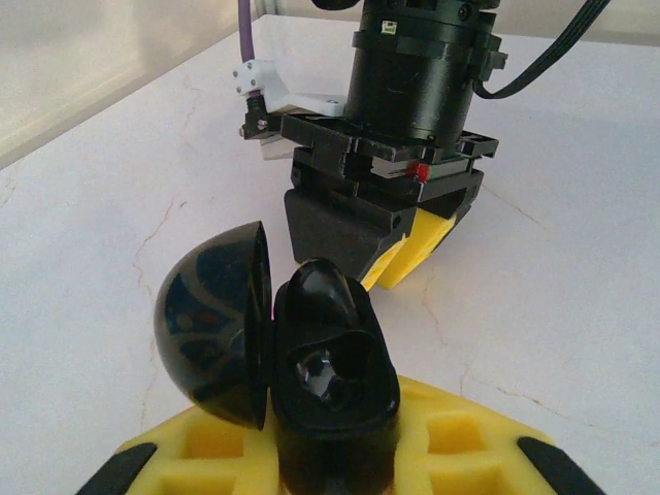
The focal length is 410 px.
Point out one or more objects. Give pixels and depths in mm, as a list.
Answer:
- desk (578, 278): 240 mm
- charging case (330, 382): 70 mm

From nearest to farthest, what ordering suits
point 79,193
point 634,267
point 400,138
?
point 400,138, point 634,267, point 79,193

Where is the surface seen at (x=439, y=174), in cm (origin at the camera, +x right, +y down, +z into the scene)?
(4.7, -3.0, 17.5)

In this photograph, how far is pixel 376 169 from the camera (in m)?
0.158

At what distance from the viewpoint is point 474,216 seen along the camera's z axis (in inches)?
11.26

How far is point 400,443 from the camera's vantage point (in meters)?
0.063

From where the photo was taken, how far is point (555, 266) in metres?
0.248

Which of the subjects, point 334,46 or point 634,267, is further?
point 334,46

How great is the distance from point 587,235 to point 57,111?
1.792 feet

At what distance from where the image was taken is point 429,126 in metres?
0.170

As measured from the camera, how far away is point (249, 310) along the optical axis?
0.208 feet

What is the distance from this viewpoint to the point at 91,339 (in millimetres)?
251

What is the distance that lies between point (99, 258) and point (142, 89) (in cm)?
29.4

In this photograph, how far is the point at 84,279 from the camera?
0.287 m

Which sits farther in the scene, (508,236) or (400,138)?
(508,236)

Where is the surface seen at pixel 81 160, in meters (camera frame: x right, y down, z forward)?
(-0.249, -0.085, 0.401)

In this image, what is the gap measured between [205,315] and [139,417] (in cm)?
19.1

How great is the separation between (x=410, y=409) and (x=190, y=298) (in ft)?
0.138
